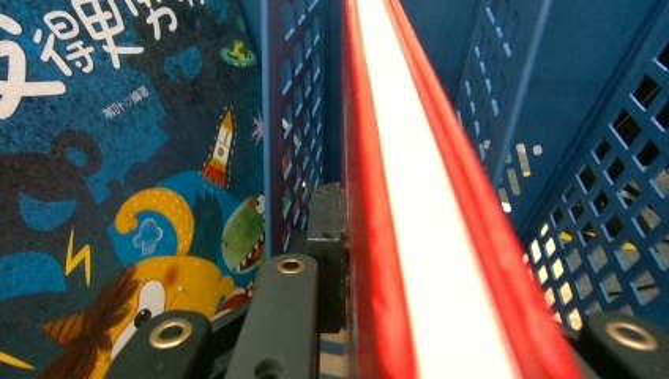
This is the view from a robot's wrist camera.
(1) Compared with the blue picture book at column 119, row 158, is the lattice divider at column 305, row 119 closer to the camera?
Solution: No
